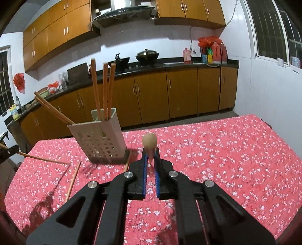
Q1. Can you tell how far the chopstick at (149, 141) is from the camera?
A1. Approx. 10.0 cm

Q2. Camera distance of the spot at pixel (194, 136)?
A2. Approx. 36.5 cm

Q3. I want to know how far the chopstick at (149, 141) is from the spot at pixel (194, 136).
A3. Approx. 30.5 cm

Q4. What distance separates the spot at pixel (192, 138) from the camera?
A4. Approx. 35.7 cm

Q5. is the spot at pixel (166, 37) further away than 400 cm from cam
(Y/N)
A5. N

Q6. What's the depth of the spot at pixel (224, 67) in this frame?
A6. Approx. 124.5 cm

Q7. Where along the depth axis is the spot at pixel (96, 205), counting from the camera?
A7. Approx. 5.3 cm

